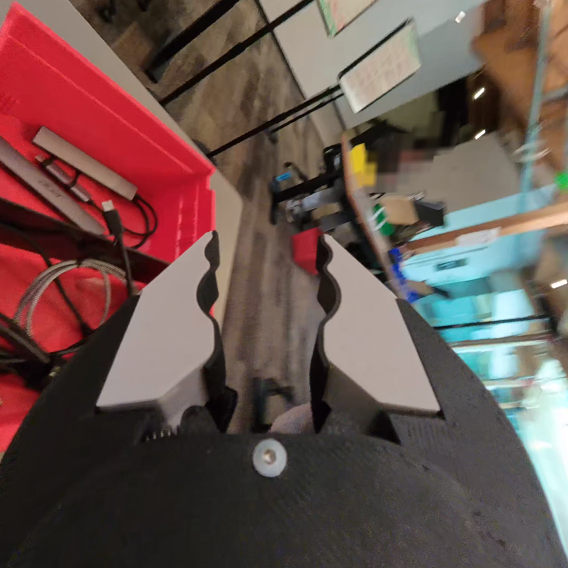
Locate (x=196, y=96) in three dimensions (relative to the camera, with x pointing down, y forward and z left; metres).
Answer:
(-1.257, 1.766, 0.586)

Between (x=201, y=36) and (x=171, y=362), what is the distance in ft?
9.01

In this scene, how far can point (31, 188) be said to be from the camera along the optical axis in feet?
0.81

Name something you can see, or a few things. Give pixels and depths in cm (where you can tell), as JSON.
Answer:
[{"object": "black usb-c cable", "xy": [113, 219]}, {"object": "red bin", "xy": [85, 103], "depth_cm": 24.7}, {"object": "braided grey cable", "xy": [53, 277]}]

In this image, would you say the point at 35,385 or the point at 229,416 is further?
the point at 35,385

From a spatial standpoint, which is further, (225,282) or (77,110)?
(225,282)

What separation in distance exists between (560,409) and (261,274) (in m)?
6.21

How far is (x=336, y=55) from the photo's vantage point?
363.3 centimetres

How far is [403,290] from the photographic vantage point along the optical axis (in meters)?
3.31

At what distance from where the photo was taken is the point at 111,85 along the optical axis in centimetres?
23.6

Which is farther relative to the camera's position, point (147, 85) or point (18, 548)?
point (147, 85)

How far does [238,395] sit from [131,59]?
1853mm

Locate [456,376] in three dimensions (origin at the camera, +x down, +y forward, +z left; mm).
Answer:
(22, 72, -42)

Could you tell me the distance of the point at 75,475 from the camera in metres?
0.05

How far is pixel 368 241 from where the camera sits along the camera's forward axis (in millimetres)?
2493

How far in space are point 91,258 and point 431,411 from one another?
289 mm

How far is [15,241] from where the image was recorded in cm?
21.3

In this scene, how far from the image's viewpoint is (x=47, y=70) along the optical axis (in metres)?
0.22
